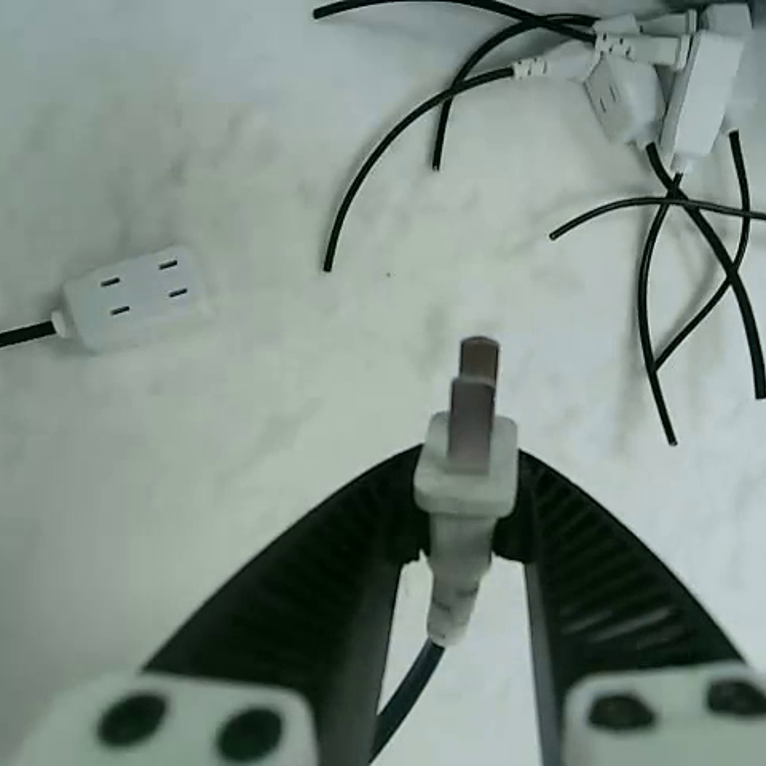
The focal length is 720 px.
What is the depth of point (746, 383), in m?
0.339
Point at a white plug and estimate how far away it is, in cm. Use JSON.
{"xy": [469, 449], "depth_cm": 11.7}
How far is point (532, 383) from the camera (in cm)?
32.5
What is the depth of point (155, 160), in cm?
32.1
